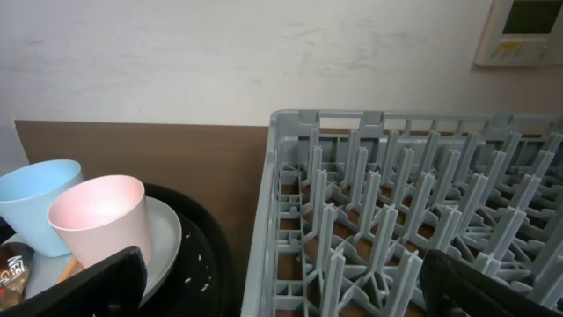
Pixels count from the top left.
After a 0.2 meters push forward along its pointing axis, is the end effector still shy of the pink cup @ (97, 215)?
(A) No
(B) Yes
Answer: (A) No
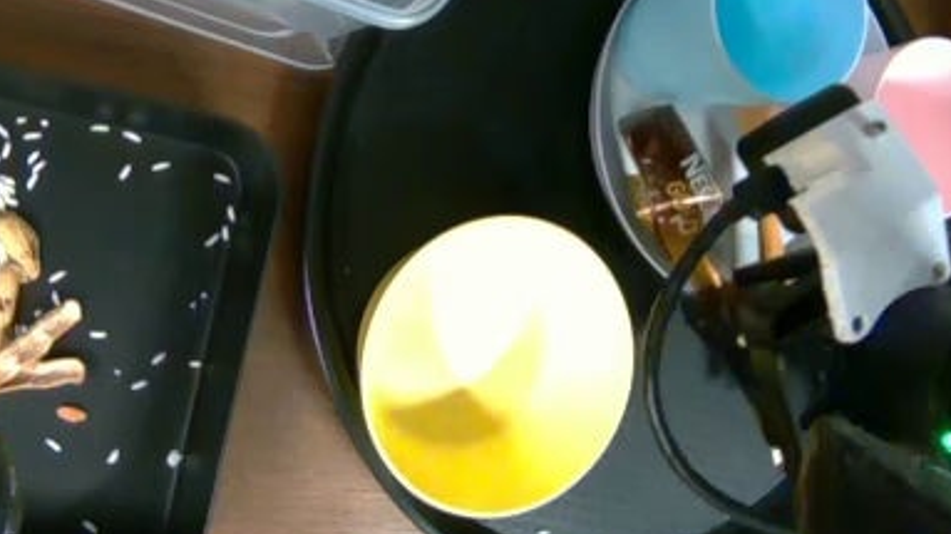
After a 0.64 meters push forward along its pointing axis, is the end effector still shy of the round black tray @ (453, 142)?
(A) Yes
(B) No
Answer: (B) No
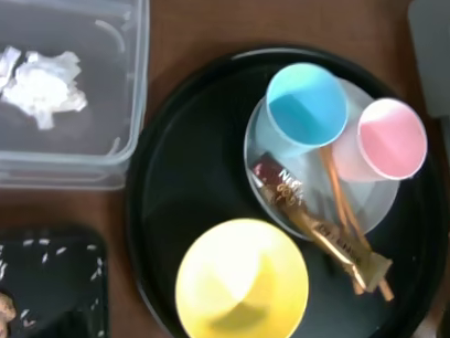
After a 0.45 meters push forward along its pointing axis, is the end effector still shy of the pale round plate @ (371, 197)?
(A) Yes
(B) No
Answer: (B) No
